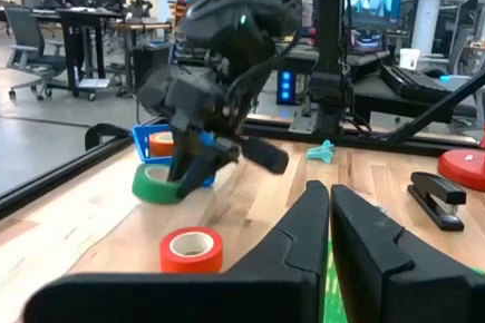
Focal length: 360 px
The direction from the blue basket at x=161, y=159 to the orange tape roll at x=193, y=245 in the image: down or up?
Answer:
Down
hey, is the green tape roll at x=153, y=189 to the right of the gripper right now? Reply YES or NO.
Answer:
NO
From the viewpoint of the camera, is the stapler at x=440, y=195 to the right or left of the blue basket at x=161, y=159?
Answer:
Right
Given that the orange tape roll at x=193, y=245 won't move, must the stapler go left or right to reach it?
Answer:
Left
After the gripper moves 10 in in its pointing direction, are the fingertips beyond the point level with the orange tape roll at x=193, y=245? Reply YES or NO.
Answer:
YES
